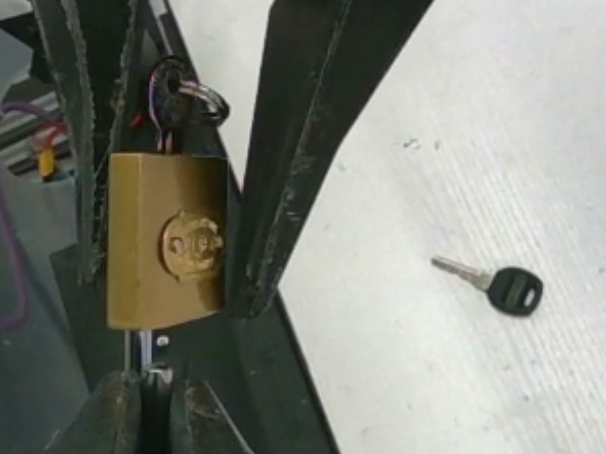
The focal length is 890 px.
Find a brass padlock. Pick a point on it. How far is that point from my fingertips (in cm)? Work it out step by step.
Where the fingertips would meet: at (153, 388), depth ≈ 14.9 cm
Brass padlock: at (168, 187), depth ≈ 16.3 cm
Ahead = object depth - fingertip depth = 16.3 - 14.9 = 1.4 cm
Right of the fingertips ≈ 0.2 cm
Down from the fingertips ≈ -3.5 cm
Straight-line distance = sqrt(ahead^2 + right^2 + down^2) = sqrt(1.4^2 + 0.2^2 + (-3.5)^2) = 3.8 cm
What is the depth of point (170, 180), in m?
0.16
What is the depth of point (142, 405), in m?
0.13
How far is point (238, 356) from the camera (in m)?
0.54
